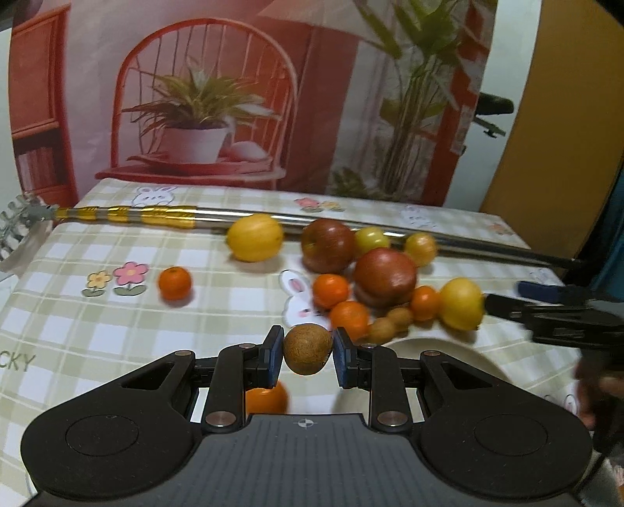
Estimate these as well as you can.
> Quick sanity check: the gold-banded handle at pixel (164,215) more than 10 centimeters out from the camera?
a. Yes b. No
a
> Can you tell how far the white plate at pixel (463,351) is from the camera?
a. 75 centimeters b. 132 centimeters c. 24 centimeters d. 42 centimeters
c
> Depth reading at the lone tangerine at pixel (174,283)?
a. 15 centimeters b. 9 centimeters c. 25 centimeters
c
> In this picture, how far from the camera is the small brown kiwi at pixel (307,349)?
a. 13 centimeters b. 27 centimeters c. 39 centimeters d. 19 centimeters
a
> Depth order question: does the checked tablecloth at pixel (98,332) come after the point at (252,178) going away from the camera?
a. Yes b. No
b
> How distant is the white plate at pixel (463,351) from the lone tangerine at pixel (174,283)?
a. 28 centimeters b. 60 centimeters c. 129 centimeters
a
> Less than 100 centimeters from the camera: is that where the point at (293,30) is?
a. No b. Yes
b
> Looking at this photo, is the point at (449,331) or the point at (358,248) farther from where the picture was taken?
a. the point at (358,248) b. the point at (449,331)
a
